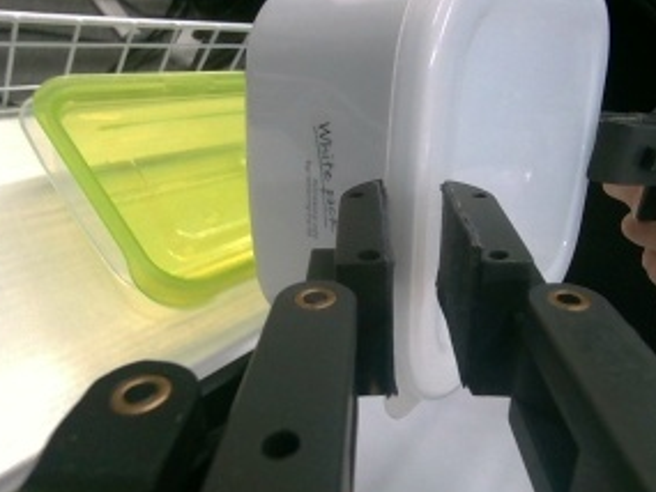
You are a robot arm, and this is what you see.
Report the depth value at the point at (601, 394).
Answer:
About 0.052 m.
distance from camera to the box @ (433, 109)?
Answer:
0.104 m or so.
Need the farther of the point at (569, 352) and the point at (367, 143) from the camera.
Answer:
Probably the point at (367, 143).
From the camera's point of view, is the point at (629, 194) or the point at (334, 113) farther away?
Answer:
My answer is the point at (629, 194).
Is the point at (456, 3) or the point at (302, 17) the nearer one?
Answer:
The point at (456, 3) sits closer.
